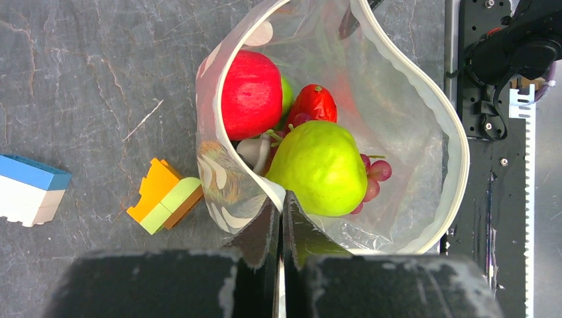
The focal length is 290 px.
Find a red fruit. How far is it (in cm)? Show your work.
Pixel: (252, 92)
Edge pixels: (251, 52), (251, 136)
Size in the image = 136 - 52 = 84 px
True size ~ 6.7 cm
Depth = focal length * true size / size in the image = 290 * 6.7 / 84 = 23.1 cm
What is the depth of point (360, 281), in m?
0.033
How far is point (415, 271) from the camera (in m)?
0.033
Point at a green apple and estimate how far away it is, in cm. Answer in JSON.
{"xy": [317, 168], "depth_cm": 18.6}
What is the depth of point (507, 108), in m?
0.389
